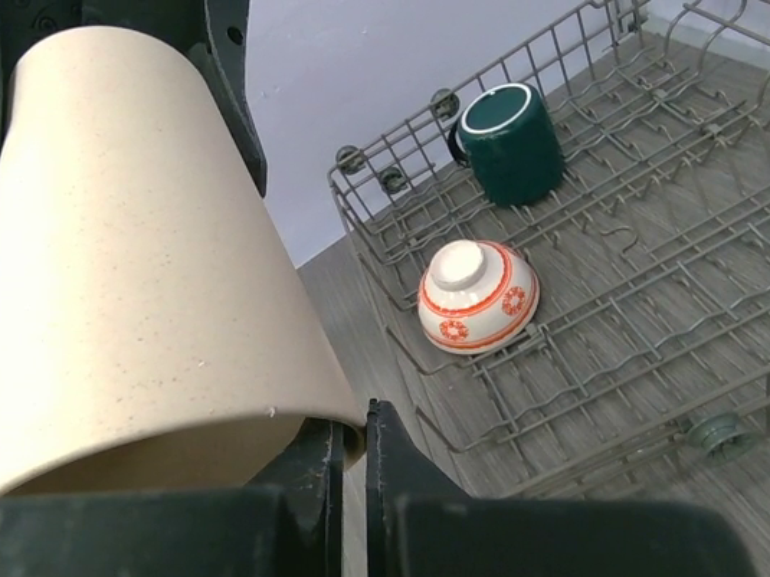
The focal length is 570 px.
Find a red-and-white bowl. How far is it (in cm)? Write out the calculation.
Pixel: (478, 297)
Edge pixels: (418, 297), (539, 297)
Span in the image = 539 − 418 = 121 px
Physical span ≈ 10.5 cm
Depth = focal length × physical span / span in the image = 570 × 10.5 / 121 = 49.5 cm
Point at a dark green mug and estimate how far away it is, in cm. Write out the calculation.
Pixel: (510, 140)
Edge pixels: (483, 93), (529, 205)
Span in the image = √((529 − 483)² + (205 − 93)²) = 121 px
Physical span ≈ 11.8 cm
Depth = focal length × physical span / span in the image = 570 × 11.8 / 121 = 55.6 cm
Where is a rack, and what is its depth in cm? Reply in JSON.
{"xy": [631, 331], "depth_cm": 44.1}
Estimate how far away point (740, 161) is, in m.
0.477
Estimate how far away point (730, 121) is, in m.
0.504
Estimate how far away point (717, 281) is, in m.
0.428
